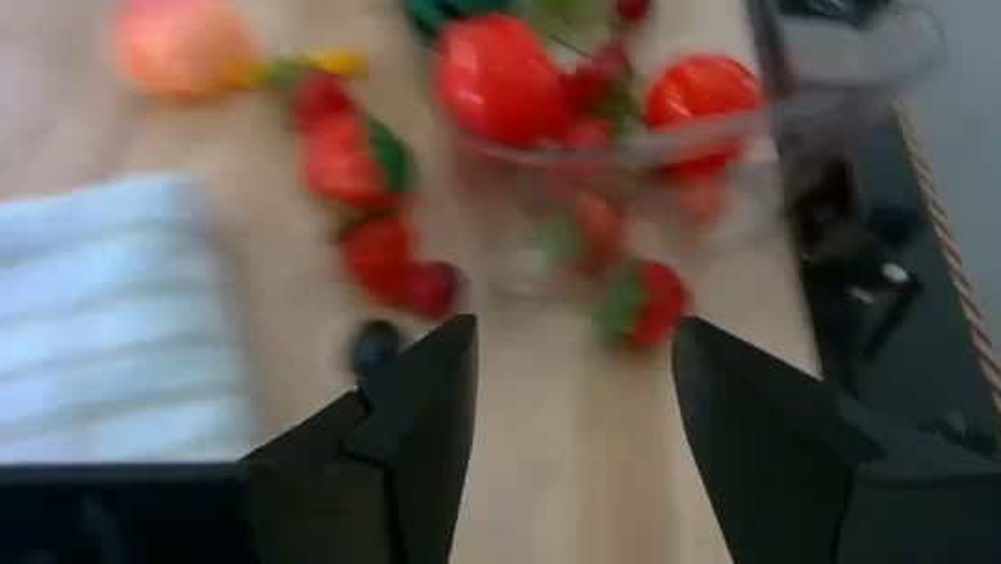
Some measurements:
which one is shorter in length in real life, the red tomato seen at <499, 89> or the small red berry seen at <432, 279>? small red berry
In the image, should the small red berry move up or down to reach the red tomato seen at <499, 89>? up
